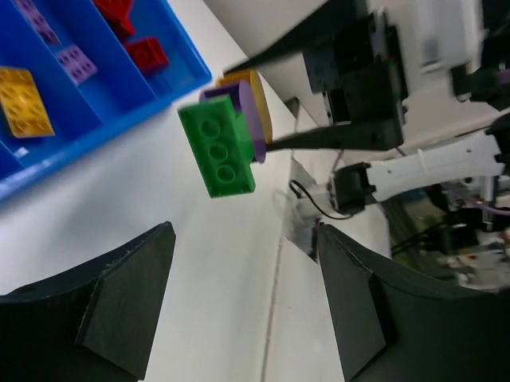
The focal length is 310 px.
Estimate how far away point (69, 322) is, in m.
0.07
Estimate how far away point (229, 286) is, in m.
0.45
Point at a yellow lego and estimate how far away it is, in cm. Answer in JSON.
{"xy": [24, 109], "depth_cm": 27.5}
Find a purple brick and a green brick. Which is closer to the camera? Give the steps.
Purple brick: pixel (73, 60), depth ≈ 32.7 cm
Green brick: pixel (217, 130), depth ≈ 19.5 cm
Depths: 19.5 < 32.7
Answer: green brick
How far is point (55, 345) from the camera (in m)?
0.06
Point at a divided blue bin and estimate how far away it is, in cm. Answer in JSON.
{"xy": [89, 113], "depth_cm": 29.1}
